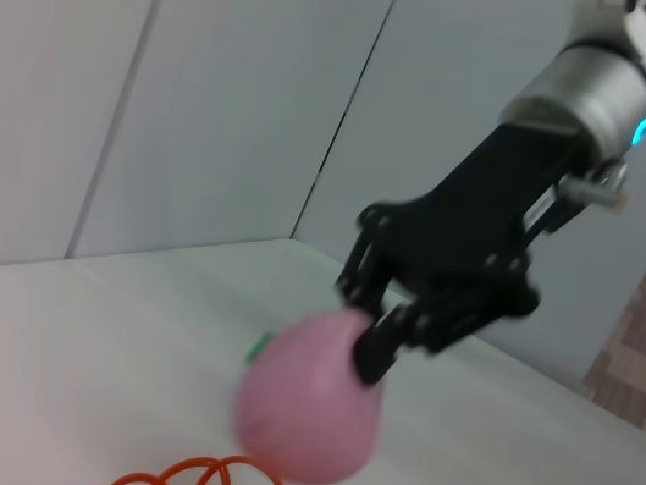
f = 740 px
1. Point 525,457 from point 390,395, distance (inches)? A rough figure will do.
5
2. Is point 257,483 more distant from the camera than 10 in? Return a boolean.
true
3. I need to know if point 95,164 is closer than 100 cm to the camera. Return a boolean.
true
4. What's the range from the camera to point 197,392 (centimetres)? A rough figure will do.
50
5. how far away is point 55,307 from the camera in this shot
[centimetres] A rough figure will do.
53
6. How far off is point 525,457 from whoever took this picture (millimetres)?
637
